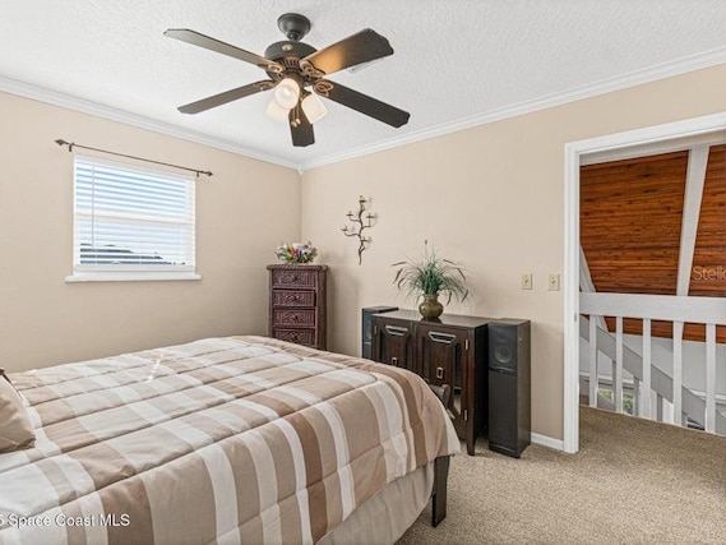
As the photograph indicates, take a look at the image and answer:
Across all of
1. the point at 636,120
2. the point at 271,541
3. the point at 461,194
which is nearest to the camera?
the point at 271,541

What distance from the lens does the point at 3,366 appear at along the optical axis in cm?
269

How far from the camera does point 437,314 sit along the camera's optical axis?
308 cm

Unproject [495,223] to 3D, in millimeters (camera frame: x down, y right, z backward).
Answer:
(-385, 1053, -3139)

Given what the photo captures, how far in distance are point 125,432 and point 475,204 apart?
111 inches

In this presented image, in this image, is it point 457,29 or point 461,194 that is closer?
point 457,29

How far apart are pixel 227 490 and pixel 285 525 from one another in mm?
224

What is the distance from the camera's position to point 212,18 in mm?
1981

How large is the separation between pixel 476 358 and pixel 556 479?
2.75ft

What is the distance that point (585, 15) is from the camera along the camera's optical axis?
1.94 metres

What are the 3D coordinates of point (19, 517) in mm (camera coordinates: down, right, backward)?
(513, -718, -833)

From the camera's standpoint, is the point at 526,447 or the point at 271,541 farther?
the point at 526,447

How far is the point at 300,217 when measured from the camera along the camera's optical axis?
4605mm

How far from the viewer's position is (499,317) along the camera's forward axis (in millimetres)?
3128

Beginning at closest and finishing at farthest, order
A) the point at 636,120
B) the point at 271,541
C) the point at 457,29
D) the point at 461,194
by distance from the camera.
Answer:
the point at 271,541
the point at 457,29
the point at 636,120
the point at 461,194

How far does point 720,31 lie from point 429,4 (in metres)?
1.56

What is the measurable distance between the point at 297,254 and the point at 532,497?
286 cm

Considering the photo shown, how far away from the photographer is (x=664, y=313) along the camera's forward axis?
11.1 feet

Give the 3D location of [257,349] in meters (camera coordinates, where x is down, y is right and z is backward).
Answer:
(0.45, -0.62, -2.32)

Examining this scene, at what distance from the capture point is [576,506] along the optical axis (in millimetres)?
2104

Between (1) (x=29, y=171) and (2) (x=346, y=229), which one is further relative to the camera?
(2) (x=346, y=229)

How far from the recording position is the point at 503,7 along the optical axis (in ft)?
6.16

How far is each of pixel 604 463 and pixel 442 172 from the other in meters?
2.45
